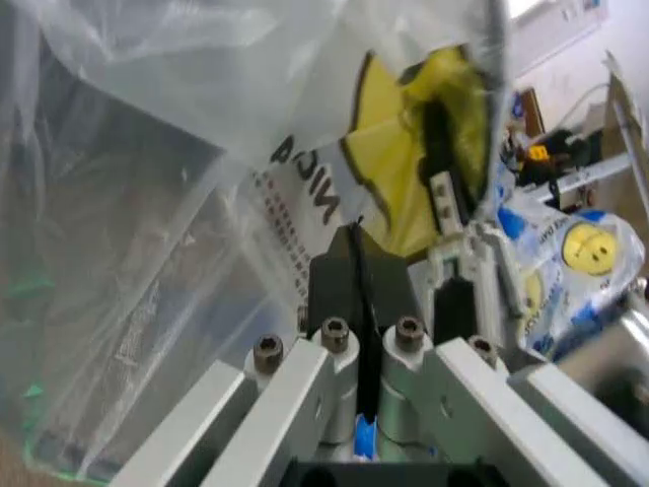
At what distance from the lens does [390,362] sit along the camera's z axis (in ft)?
0.30

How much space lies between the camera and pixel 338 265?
0.12 metres
